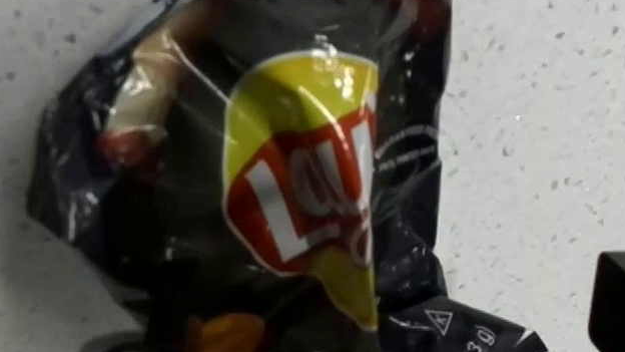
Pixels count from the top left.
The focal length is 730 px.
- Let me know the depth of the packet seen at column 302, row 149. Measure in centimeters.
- 15.2 cm
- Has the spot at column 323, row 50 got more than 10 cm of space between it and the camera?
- yes
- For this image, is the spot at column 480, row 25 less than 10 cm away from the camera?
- no
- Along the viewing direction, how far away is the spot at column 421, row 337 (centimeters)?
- 23.2 cm
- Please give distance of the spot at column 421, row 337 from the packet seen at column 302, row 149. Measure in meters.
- 0.104 m
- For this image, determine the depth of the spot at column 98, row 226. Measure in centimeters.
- 15.7 cm
